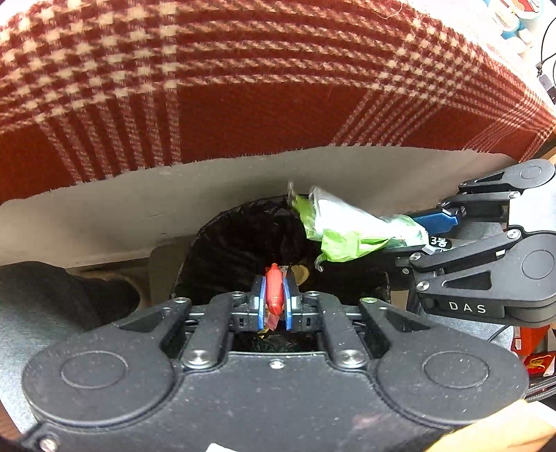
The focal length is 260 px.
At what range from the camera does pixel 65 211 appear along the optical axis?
28.6 cm

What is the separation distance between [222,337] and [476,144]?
376 mm

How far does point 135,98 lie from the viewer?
110mm

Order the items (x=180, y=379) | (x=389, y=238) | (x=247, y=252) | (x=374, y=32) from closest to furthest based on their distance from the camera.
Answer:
1. (x=180, y=379)
2. (x=374, y=32)
3. (x=389, y=238)
4. (x=247, y=252)

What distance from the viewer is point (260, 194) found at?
40.5 cm

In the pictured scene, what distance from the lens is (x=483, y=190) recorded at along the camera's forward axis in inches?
5.92

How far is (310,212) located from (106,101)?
142 mm

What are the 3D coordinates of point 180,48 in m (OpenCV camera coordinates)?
(-0.044, -0.077, 0.093)

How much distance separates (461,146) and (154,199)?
1.394ft

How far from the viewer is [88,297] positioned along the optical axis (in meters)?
0.232

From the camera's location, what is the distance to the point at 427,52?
0.386 ft

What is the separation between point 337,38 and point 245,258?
303 millimetres

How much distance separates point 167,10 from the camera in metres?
0.072

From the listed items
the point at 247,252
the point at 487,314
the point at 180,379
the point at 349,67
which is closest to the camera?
the point at 180,379

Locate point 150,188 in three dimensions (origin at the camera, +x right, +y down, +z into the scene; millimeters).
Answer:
(-165, -41, 311)

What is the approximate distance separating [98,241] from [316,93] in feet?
1.548

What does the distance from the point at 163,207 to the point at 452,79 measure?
0.391 metres

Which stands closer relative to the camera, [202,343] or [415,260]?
[202,343]

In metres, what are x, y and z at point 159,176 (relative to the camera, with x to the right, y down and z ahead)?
(-0.144, -0.053, 0.292)

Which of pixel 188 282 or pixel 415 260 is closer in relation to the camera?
pixel 415 260

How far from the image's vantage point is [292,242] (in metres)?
0.387

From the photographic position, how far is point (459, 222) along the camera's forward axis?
15.8cm

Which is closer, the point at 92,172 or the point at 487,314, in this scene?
the point at 487,314
